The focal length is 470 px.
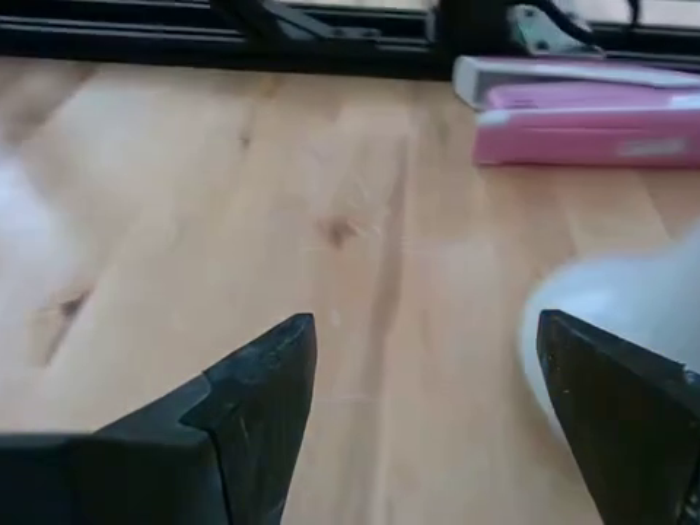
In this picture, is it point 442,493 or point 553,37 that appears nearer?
point 442,493

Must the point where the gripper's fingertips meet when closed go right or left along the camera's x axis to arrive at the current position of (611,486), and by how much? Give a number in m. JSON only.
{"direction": "right", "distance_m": 0.026}

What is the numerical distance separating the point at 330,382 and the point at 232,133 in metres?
0.177

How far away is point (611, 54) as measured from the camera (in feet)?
1.024

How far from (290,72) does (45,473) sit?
13.31 inches

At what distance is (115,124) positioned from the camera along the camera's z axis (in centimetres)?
29.7

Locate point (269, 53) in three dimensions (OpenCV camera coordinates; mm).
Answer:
(-55, -144, 330)

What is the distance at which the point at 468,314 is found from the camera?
0.643ft

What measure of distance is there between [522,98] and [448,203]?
7.9 cm

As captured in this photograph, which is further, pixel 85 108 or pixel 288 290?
pixel 85 108

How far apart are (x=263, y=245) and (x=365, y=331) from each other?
0.068 m

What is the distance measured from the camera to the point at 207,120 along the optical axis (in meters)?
0.299

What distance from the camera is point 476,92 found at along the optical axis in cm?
29.6

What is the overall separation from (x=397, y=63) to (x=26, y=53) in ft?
0.880

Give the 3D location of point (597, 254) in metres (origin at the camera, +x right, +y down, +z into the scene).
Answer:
(0.118, -0.004, 0.217)

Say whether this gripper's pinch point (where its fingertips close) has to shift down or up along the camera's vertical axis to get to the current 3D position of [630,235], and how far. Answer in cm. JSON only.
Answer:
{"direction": "up", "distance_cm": 3.2}

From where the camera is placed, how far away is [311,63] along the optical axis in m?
0.333

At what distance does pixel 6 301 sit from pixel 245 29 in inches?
8.61

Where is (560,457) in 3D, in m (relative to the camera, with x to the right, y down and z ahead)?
(0.072, 0.066, 0.155)

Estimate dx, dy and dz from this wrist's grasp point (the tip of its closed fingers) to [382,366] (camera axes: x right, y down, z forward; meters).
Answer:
(-0.006, 0.021, 0.073)

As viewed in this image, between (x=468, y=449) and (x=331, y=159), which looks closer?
(x=468, y=449)

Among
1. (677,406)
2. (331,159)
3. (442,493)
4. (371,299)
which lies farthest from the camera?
(331,159)

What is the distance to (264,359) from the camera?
8.3 cm

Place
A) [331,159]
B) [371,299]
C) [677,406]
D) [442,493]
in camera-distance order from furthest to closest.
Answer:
[331,159], [371,299], [442,493], [677,406]

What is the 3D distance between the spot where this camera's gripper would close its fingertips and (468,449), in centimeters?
7.1

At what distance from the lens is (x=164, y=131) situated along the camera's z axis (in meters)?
0.292

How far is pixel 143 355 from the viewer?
0.187m
